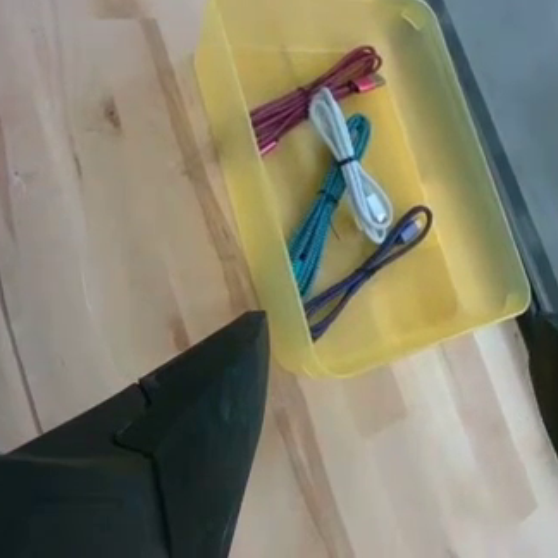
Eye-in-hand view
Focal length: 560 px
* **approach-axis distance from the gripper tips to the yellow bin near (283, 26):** 343 millimetres
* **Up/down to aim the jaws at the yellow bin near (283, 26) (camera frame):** up
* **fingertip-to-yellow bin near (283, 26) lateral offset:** left by 66 millimetres
